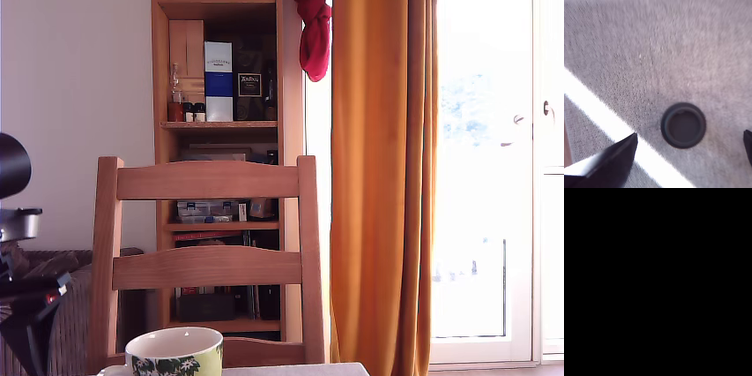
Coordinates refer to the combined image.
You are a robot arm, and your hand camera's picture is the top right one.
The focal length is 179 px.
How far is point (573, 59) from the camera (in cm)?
16.4
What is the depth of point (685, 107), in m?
0.14
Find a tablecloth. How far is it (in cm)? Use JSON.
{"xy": [713, 60], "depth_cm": 17.9}
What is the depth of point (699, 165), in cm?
18.2
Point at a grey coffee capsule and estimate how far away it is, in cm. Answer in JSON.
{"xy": [683, 125], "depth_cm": 13.9}
